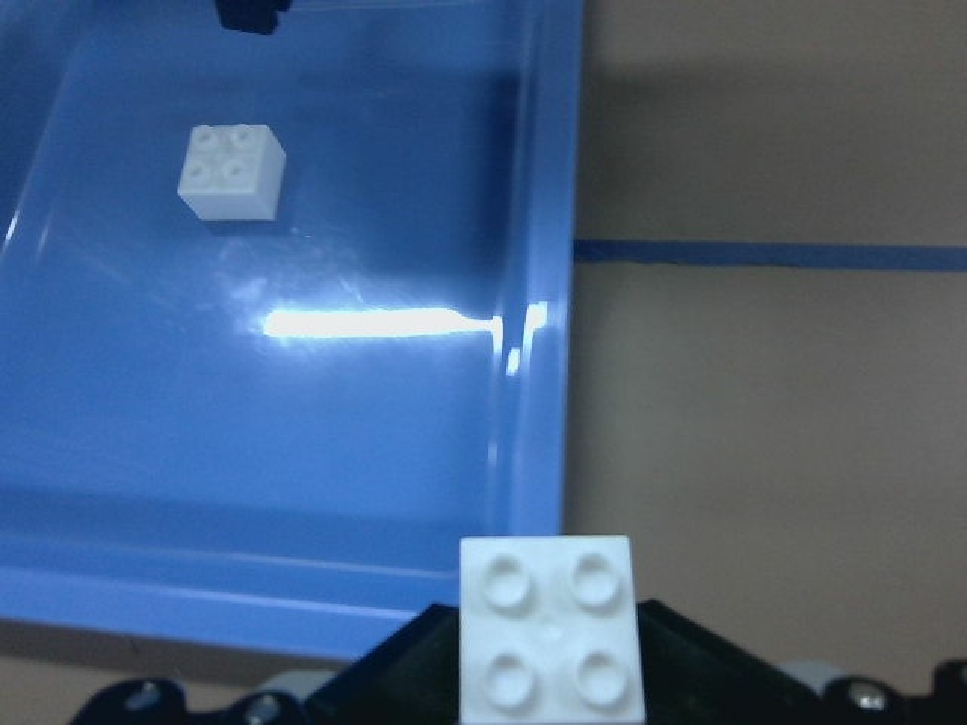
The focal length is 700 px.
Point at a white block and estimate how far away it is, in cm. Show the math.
Position in the image: (549, 620)
Edges: (461, 632), (636, 629)
Size in pixels = sqrt((636 - 461)**2 + (632 - 629)**2) = 175 px
True size ~ 2.9 cm
Depth = focal length * true size / size in pixels = 700 * 2.9 / 175 = 11.6 cm
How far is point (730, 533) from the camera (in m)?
0.228
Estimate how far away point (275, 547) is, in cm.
24.1
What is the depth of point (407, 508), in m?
0.242
